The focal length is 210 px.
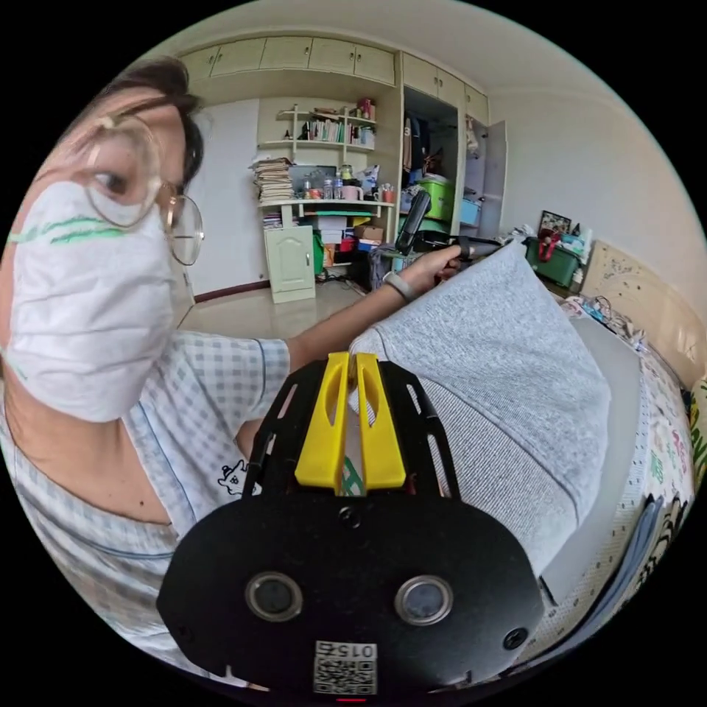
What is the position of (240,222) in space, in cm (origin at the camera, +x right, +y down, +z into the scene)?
(-131.6, -155.1, 186.9)

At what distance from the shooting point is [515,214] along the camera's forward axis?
164.0 cm

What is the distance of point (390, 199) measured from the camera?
5.814ft

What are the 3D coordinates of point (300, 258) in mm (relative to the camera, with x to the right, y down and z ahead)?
(-525, -966, 1833)

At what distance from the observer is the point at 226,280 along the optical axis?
221.6cm

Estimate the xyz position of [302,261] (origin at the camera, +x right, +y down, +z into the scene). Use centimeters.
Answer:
(-51.5, -93.7, 185.8)

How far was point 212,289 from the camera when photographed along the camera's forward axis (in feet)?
7.193

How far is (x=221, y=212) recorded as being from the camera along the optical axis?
66.83 inches

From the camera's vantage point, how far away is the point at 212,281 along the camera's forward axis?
2.137 meters

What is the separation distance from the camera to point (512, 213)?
1.663 m

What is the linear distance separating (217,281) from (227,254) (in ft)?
1.230

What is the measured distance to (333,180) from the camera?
1519 mm

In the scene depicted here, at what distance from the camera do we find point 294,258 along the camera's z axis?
1.817 metres
